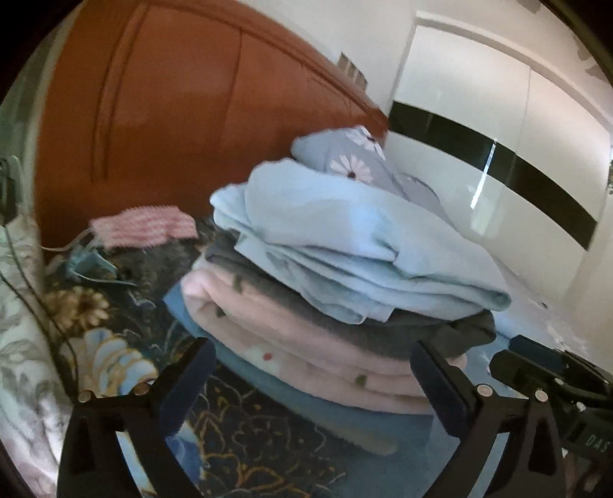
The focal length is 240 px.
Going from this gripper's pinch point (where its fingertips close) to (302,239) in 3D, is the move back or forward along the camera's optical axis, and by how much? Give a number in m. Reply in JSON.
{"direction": "forward", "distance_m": 0.030}

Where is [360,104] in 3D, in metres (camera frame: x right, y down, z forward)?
(0.257, -0.834, 0.968)

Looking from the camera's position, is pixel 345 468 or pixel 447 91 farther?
pixel 447 91

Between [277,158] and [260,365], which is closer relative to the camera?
[260,365]

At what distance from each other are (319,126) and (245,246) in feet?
2.59

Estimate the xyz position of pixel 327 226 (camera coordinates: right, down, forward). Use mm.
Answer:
(12, -29, 163)

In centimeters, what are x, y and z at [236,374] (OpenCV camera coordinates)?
(-8.0, 11.5, 22.9)

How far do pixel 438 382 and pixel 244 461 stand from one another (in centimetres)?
18.3

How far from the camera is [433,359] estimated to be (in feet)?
0.27

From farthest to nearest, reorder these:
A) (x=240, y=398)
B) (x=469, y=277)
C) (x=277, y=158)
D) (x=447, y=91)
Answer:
(x=447, y=91) → (x=277, y=158) → (x=240, y=398) → (x=469, y=277)

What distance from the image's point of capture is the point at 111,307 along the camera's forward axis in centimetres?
22.2

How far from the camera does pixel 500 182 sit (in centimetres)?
127.6

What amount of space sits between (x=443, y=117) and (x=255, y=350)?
204.4cm

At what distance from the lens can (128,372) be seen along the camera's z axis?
17.1cm

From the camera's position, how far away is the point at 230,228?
0.19m

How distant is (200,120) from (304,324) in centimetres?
50.7

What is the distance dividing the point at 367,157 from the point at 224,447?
0.78 m

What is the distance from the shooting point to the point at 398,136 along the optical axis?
63.42 inches

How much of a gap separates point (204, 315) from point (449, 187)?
1.89 m

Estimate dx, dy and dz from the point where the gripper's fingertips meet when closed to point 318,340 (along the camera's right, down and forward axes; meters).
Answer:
(0.007, 0.023, 0.052)

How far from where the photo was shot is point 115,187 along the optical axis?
0.33 metres

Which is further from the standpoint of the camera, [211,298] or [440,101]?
[440,101]

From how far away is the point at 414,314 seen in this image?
6.55 inches

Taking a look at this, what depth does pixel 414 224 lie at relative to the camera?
187 millimetres

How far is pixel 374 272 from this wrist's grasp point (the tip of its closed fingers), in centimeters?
6.4

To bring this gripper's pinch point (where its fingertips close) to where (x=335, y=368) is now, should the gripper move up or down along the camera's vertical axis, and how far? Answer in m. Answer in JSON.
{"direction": "down", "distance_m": 0.051}

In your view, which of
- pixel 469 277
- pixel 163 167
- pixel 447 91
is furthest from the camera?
pixel 447 91
